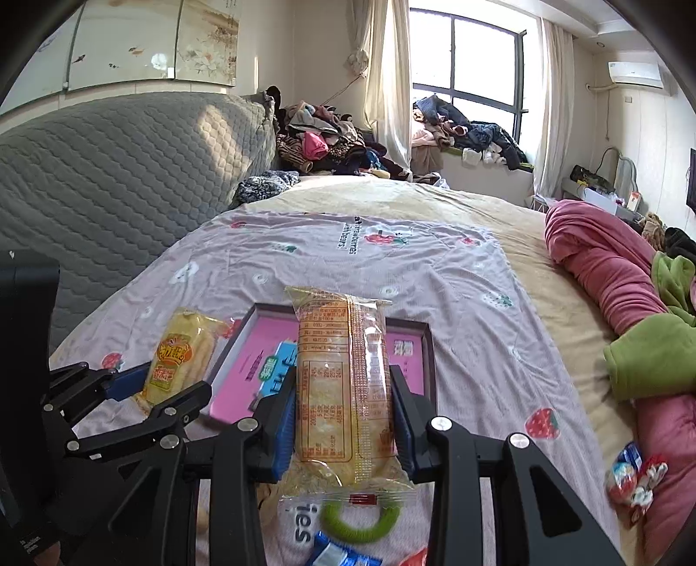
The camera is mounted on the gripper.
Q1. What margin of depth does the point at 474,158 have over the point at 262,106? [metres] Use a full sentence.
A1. Compared with the point at 262,106, the point at 474,158 is farther from the lens by 0.86 metres.

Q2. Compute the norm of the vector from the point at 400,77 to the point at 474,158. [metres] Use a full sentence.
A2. The direct distance between the point at 400,77 and the point at 474,158 works out to 1.08 metres.

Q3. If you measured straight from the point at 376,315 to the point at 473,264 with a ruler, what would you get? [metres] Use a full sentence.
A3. The point at 473,264 lies at a distance from the point at 376,315 of about 0.60 metres.

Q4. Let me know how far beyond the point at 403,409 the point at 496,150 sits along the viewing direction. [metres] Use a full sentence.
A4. Taking the point at 403,409 as the reference, the point at 496,150 is farther away by 1.98 metres.

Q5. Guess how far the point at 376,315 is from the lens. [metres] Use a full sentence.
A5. Seen from the camera, the point at 376,315 lies at a depth of 0.12 metres.

